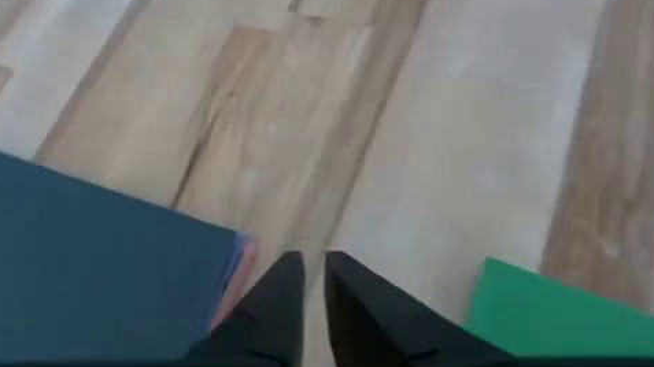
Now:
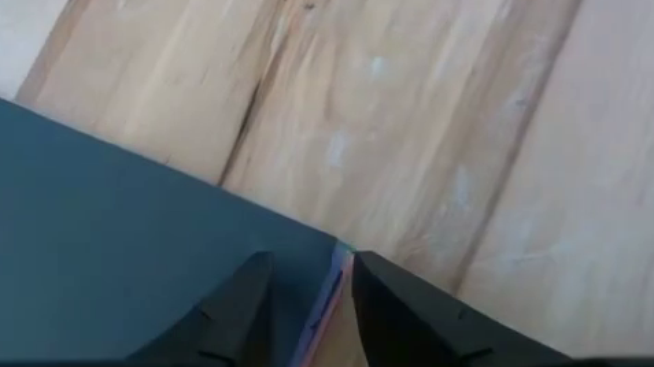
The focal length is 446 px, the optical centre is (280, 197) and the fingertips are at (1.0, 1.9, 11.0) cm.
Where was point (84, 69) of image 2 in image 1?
[84, 136]
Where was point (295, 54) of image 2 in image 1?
[222, 124]
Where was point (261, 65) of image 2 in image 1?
[200, 131]
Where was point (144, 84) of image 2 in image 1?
[124, 144]
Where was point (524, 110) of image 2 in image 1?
[360, 150]
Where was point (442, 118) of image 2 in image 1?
[312, 158]
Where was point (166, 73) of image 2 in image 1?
[139, 137]
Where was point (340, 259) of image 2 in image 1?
[240, 245]
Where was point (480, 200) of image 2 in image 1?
[335, 206]
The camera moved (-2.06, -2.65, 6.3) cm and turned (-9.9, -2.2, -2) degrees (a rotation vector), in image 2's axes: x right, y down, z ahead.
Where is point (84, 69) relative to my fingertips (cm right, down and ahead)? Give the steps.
Match in image 1: (84, 136)
Lens distortion: small
Corrected for the turn = (84, 136) rotated by (9.9, 2.2, 2) degrees = (100, 50)
Parallax in y = 50 - 69 = -19 px
Pixels from centre = 50 - 197 = -147 px
Depth = (focal length × move down - pixels from centre × move ahead) / parallax = (446 × (-2.65) - (-147) × 6.3) / (-19) = (-1181.9 - (-926.1)) / (-19) = -255.8 / (-19) = 13.5 cm
Right of the camera = (x - centre x) × depth / focal length = (84 - 280) × 13.5 / 446 = -5.9 cm
Down from the camera = (y - centre y) × depth / focal length = (69 - 197) × 13.5 / 446 = -3.9 cm
Offset = (right, down, depth) - fingertips = (-5.9, -3.9, 13.5) - (1.0, 1.9, 11.0) = (-6.9, -5.8, 2.5) cm
Is that point where the fingertips would close? no
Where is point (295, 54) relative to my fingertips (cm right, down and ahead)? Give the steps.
Match in image 1: (222, 124)
Lens distortion: small
Corrected for the turn = (222, 124) rotated by (9.9, 2.2, 2) degrees = (241, 40)
Parallax in x = 241 - 295 = -54 px
Pixels from centre = 241 - 280 = -39 px
Depth = (focal length × move right - pixels from centre × move ahead) / parallax = (446 × (-2.06) - (-39) × 6.3) / (-54) = (-918.76 - (-245.7)) / (-54) = -673.06 / (-54) = 12.5 cm
Right of the camera = (x - centre x) × depth / focal length = (295 - 280) × 12.5 / 446 = 0.4 cm
Down from the camera = (y - centre y) × depth / focal length = (54 - 197) × 12.5 / 446 = -4.0 cm
Offset = (right, down, depth) - fingertips = (0.4, -4.0, 12.5) - (1.0, 1.9, 11.0) = (-0.6, -5.9, 1.5) cm
Is that point where the fingertips would close? no
